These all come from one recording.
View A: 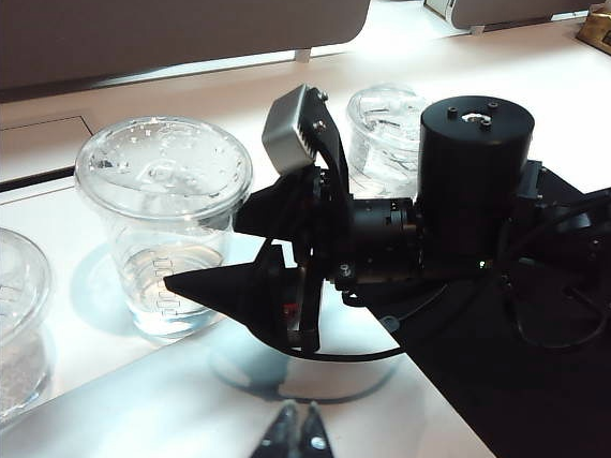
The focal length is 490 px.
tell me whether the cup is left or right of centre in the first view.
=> Left.
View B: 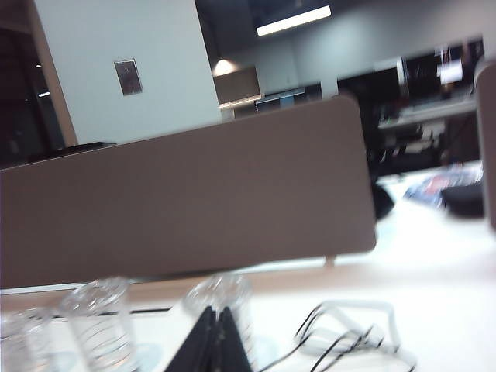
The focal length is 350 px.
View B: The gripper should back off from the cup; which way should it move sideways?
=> Right.
